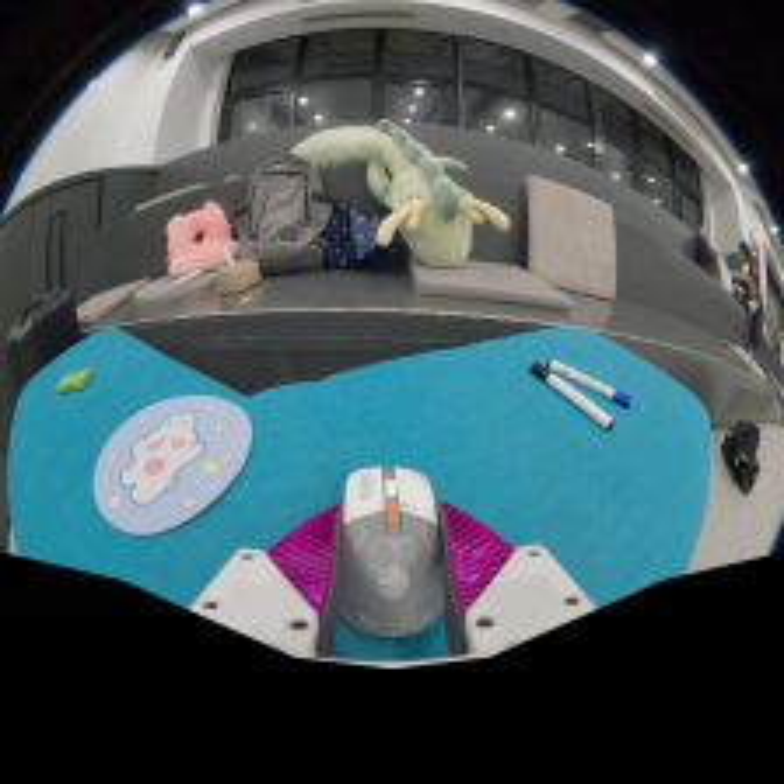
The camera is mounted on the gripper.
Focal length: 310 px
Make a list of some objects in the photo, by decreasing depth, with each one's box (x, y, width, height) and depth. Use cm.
gray cushion: [525, 175, 91, 123]; 96.2 cm
pink plush pillow: [168, 200, 70, 76]; 92.5 cm
dark blue patterned bag: [322, 206, 88, 64]; 90.8 cm
gray backpack: [234, 154, 98, 119]; 85.1 cm
gray cushion: [410, 259, 164, 49]; 76.4 cm
tan pouch: [214, 259, 48, 35]; 74.5 cm
green dragon plush toy: [290, 119, 221, 147]; 73.2 cm
gray cushion: [133, 273, 81, 35]; 72.7 cm
whiteboard marker: [532, 364, 80, 66]; 34.4 cm
round blue mouse pad: [94, 396, 158, 140]; 23.2 cm

